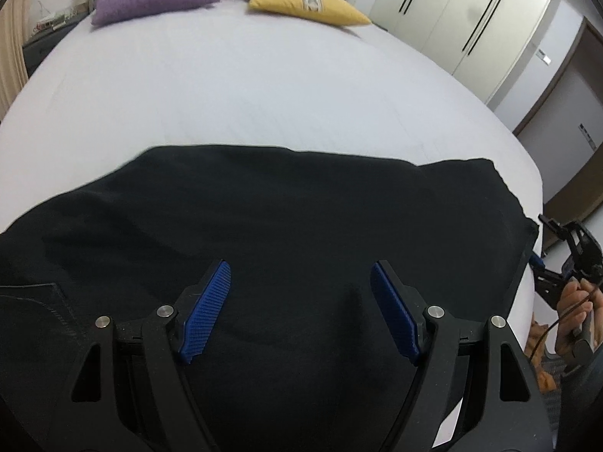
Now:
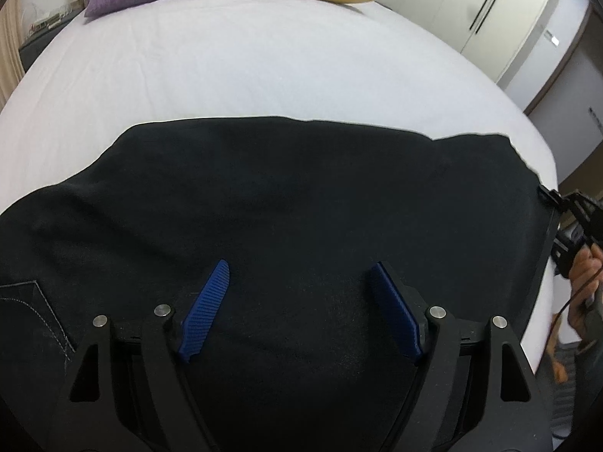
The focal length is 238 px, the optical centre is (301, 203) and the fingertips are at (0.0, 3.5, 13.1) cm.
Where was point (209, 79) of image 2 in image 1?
[215, 103]
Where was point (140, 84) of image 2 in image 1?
[150, 102]
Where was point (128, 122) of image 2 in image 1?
[142, 139]
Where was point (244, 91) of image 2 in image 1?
[248, 117]
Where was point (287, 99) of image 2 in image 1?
[286, 125]
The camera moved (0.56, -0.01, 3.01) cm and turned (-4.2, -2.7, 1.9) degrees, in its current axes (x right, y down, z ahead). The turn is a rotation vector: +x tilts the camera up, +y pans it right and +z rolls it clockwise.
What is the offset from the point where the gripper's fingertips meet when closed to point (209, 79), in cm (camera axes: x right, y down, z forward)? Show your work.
Match in image 1: (215, 103)
Lens distortion: too large to triangulate
Depth by eye ~ 22.5 cm
Right of the camera ~ -10.3 cm
Down from the camera ~ -13.9 cm
Offset = (right, down, depth) - fingertips = (-10.3, -13.9, 22.5) - (0.0, 3.5, 13.1) = (-10.3, -17.4, 9.4) cm
Would the fingertips close on that exact spot? no
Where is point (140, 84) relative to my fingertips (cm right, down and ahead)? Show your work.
Match in image 1: (150, 102)
Lens distortion: too large to triangulate
Depth by eye ~ 19.7 cm
Right of the camera ~ -18.2 cm
Down from the camera ~ -13.5 cm
Offset = (right, down, depth) - fingertips = (-18.2, -13.5, 19.7) - (0.0, 3.5, 13.1) = (-18.2, -17.0, 6.6) cm
Would the fingertips close on that exact spot? no
